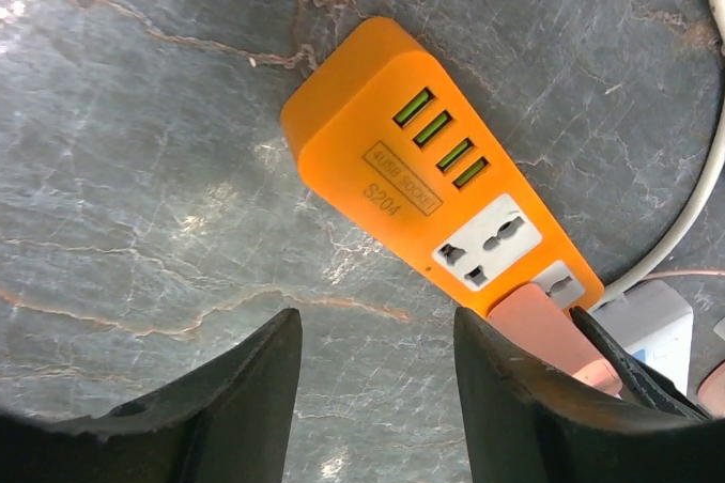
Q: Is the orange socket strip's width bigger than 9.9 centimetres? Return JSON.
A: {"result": false}
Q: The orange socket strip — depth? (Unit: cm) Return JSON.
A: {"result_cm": 13.3}
